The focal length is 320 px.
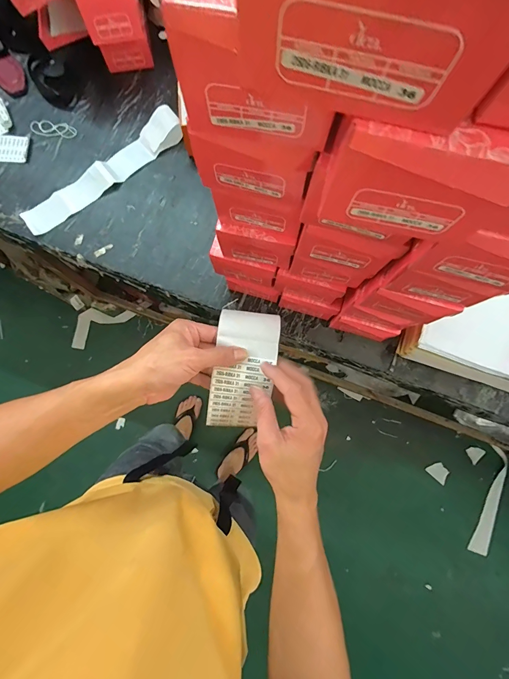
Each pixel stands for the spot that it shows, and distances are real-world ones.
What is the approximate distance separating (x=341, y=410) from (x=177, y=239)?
1.09m

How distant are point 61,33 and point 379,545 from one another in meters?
2.01

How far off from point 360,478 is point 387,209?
145.2 centimetres

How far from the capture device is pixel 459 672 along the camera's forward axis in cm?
122.6

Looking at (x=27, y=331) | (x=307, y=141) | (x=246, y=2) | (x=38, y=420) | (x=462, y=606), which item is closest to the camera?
(x=246, y=2)

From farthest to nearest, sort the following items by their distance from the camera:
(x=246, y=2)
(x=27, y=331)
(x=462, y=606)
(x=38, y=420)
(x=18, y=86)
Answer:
(x=27, y=331), (x=462, y=606), (x=18, y=86), (x=38, y=420), (x=246, y=2)

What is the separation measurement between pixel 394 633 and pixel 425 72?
70.13 inches

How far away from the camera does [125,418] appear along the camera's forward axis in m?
1.44

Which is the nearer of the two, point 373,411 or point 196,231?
point 196,231

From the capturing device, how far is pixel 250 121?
0.26 metres

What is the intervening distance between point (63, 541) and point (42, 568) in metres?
0.04

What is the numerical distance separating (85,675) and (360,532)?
148.0 cm

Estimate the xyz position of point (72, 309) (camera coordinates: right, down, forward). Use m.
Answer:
(-0.873, -0.145, 1.550)

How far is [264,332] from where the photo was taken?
0.39 meters

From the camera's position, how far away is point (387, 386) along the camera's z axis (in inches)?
54.06

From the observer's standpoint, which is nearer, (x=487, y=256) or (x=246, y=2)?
(x=246, y=2)

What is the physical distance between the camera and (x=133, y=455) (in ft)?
2.32

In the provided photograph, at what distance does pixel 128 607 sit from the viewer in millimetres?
251

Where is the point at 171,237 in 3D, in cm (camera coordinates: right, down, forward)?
(-20.2, -24.9, 79.0)

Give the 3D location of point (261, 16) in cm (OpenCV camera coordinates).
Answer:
(0.3, -13.9, 13.9)

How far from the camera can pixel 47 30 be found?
787 millimetres

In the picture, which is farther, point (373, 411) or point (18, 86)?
point (373, 411)

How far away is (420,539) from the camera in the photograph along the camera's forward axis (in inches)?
52.59
